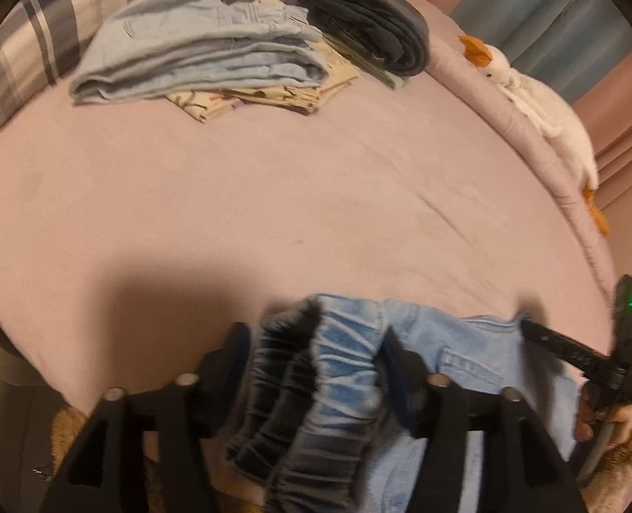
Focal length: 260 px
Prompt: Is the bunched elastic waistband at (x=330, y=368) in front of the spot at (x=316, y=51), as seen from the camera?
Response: Yep

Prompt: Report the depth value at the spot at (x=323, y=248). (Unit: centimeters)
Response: Estimated at 16.0 cm.

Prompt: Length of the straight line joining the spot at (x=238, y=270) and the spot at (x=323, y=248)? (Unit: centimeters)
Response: It comes to 5.3 cm.

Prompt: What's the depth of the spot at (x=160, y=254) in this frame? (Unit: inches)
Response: Looks like 4.9 in.

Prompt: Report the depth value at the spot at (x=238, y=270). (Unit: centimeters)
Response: Close to 13.7 cm.

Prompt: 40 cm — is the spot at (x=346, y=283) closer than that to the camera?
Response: Yep

